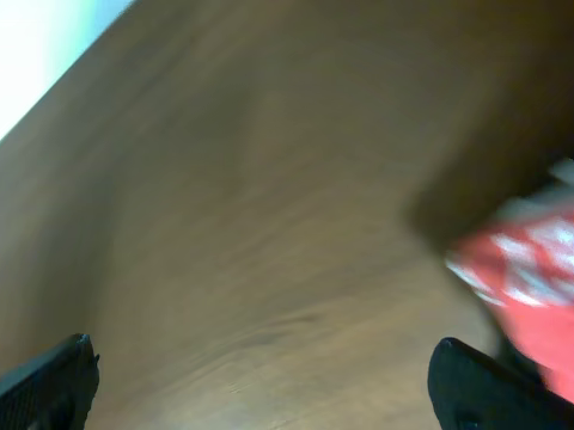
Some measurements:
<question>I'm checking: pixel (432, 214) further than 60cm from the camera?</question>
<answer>Nope.</answer>
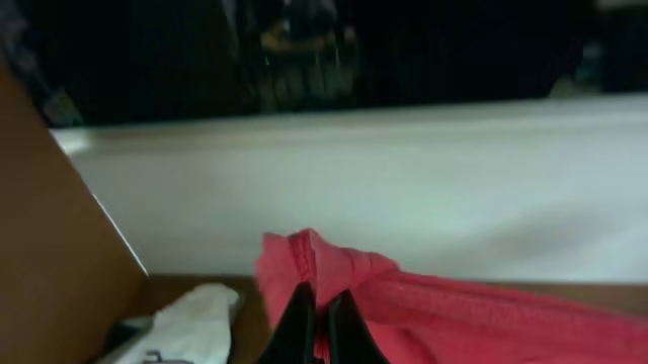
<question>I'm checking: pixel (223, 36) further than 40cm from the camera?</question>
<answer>Yep.</answer>
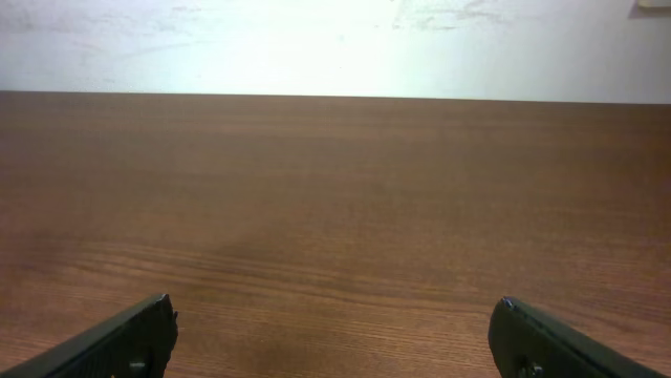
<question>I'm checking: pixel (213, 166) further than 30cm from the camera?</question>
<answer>Yep.</answer>
